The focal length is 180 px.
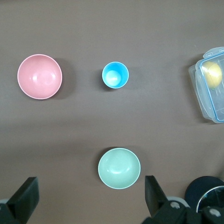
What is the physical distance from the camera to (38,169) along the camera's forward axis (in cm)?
60.8

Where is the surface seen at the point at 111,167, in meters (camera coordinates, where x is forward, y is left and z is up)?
(0.615, 0.003, -0.189)

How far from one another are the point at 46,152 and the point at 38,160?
4.1 cm

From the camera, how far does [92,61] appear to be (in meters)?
0.59

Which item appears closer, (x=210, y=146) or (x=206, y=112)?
(x=206, y=112)

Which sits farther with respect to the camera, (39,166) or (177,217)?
(39,166)

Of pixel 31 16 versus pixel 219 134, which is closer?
pixel 31 16

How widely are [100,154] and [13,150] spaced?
298 mm

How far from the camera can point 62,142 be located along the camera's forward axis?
0.61 meters

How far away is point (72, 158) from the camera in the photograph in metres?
0.61

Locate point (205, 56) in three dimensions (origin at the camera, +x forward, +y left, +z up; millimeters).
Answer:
(552, -281, 168)

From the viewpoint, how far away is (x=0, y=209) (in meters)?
0.10

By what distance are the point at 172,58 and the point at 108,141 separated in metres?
0.35

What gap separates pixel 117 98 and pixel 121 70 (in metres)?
0.09

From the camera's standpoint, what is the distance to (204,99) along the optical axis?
56.5cm

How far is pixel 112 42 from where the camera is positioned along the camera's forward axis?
59.0 centimetres

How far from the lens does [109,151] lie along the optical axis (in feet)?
1.98
